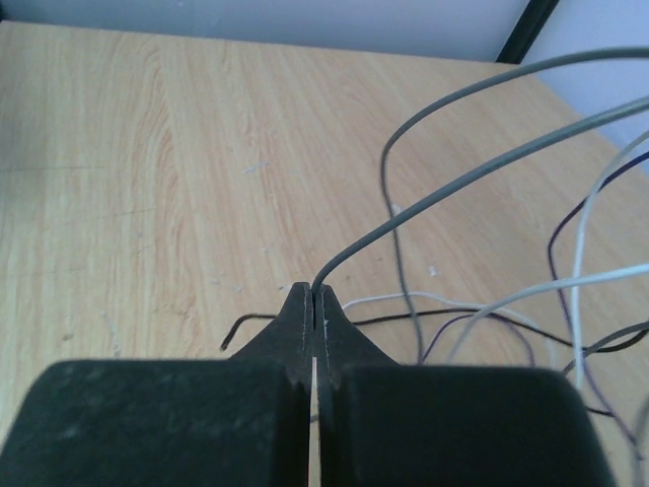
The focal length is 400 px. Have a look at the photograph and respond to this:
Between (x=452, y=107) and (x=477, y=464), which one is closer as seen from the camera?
(x=477, y=464)

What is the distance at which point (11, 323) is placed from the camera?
0.691ft

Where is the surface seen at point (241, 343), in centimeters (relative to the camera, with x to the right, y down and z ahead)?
(-5.0, 5.8, 23.5)

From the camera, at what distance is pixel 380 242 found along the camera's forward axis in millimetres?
315

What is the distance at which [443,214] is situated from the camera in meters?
0.356

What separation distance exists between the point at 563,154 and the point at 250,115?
377mm

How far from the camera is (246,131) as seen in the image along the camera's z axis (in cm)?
36.6

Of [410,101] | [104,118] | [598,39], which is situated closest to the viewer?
[104,118]

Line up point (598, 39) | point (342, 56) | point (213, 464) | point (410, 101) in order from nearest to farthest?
1. point (213, 464)
2. point (410, 101)
3. point (342, 56)
4. point (598, 39)

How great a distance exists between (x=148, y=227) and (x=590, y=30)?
0.667 metres

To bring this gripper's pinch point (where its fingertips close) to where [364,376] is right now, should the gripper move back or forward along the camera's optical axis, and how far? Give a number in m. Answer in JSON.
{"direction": "back", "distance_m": 0.115}

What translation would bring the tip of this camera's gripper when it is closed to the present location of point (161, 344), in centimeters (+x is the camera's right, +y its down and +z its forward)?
(-8.7, 3.8, 7.4)

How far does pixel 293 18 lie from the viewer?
1.752ft

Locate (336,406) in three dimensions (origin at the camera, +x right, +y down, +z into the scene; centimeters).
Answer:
(0.1, 1.8, 4.5)

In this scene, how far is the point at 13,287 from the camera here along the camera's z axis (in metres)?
0.223

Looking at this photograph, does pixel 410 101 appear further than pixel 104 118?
Yes

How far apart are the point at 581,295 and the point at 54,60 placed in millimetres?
514

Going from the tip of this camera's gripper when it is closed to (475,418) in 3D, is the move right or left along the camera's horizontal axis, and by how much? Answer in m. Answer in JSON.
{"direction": "right", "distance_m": 0.017}

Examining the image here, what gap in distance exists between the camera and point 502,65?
632 mm

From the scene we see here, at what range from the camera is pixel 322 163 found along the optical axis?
0.362 meters

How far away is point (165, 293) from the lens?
0.244 m

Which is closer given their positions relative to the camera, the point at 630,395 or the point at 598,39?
the point at 630,395

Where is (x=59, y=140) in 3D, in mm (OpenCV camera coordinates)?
(-206, -81, 303)

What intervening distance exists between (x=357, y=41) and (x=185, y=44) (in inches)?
10.29

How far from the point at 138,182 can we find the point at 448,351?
25.3 centimetres

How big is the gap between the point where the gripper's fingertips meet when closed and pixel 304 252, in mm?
143

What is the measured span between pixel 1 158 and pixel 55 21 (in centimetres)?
26.6
